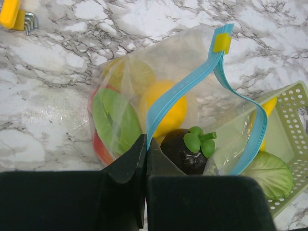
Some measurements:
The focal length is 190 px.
Operator: Can you tell me whether the spot at pixel 19,154 or the yellow slider at pixel 222,43 is closer to the camera? Answer in a sentence.
Robot: The nearer one is the yellow slider at pixel 222,43.
Operator: Less than 57 centimetres between the lens and the green leaf at pixel 269,175?
Robot: Yes
Operator: Would you say the light-blue zipper at pixel 193,82 is behind the spot at pixel 280,26, depth-wise, from the camera's view?
Robot: No
Operator: Please compare the spot at pixel 245,94 and the spot at pixel 94,90 and say which is nearer to the camera. Answer in a sentence.
Robot: The spot at pixel 94,90 is in front.
Operator: Tell me how far into the scene the spot at pixel 49,44 sits, measured from the camera. Measure in centimeters. Tell me briefly.
Robot: Estimated at 32.4 centimetres.
Operator: Measure the spot at pixel 280,26 to the yellow slider at pixel 222,43, straight line. Measure in centimeters. Tell me briefly.
Robot: Straight line: 53.7 centimetres.
